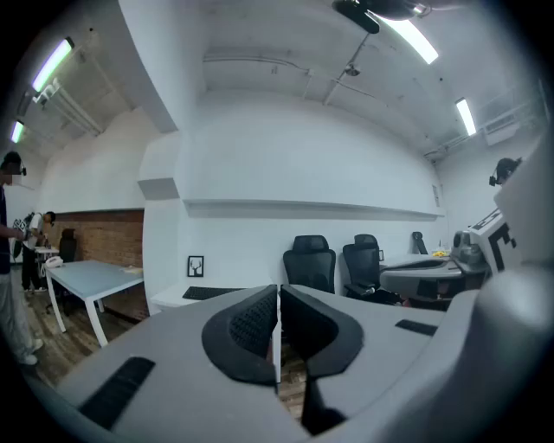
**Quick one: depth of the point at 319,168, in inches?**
52.1

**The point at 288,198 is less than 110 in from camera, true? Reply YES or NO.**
YES

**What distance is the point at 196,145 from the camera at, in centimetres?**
111.1

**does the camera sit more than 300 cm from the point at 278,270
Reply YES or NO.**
NO

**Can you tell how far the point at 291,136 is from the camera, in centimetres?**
132.5

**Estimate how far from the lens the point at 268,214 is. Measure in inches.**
52.0

